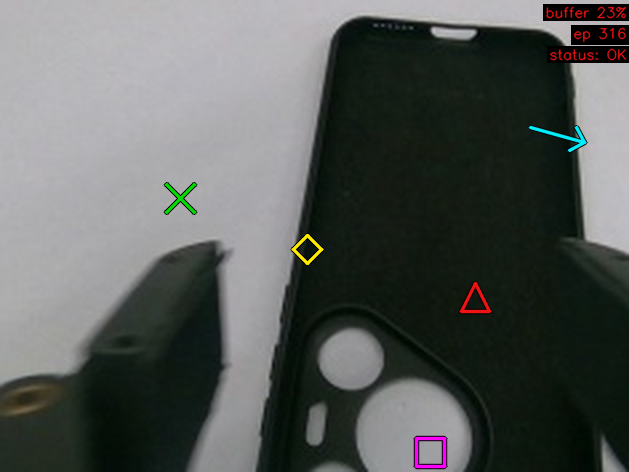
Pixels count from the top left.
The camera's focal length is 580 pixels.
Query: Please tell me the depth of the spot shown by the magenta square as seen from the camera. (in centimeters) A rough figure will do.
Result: 14 cm
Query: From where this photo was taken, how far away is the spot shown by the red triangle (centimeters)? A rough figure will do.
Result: 16 cm
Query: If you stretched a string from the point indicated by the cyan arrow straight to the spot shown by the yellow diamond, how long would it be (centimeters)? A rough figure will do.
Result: 9 cm
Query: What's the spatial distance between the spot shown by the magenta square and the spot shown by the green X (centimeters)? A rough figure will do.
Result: 10 cm
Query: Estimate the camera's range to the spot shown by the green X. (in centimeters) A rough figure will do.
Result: 18 cm
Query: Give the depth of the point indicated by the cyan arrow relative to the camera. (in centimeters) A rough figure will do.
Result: 18 cm
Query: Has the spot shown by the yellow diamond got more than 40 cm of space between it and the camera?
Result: nope
